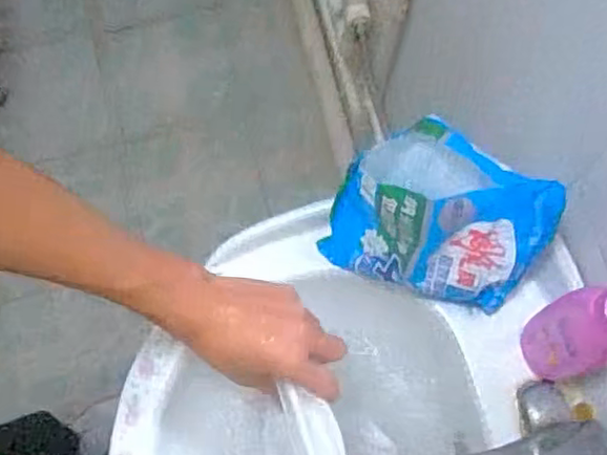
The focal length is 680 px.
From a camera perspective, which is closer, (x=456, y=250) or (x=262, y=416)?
(x=456, y=250)

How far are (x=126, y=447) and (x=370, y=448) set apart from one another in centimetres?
24.2

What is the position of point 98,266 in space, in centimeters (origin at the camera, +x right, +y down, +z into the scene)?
(-13.2, 2.7, 43.8)

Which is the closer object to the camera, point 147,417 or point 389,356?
point 147,417

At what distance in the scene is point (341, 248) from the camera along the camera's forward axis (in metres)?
0.640

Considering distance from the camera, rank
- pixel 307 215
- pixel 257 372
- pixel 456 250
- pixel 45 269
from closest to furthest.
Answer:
pixel 45 269
pixel 257 372
pixel 456 250
pixel 307 215

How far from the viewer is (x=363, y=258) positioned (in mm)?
627

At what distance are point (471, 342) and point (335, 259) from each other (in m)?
0.149

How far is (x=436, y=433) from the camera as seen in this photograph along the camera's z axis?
0.683 metres

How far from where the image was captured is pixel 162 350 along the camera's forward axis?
0.649m

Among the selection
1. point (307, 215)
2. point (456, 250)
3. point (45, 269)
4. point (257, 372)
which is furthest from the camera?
point (307, 215)

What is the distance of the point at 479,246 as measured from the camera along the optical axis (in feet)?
1.861

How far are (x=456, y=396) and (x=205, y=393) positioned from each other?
0.846 ft

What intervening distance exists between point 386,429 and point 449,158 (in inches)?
11.23

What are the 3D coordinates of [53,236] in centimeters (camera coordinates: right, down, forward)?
(-15.1, 0.7, 41.5)

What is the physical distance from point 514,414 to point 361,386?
16.1 centimetres

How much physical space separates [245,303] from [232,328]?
21mm

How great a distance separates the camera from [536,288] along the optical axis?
62.4 cm

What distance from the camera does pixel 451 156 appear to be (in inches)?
23.19

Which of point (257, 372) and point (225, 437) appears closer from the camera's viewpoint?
point (257, 372)

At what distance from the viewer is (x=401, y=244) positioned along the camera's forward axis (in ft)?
1.942

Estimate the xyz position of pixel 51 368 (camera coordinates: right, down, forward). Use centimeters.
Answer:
(-51.5, 29.3, 137.6)

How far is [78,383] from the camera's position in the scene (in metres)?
1.375
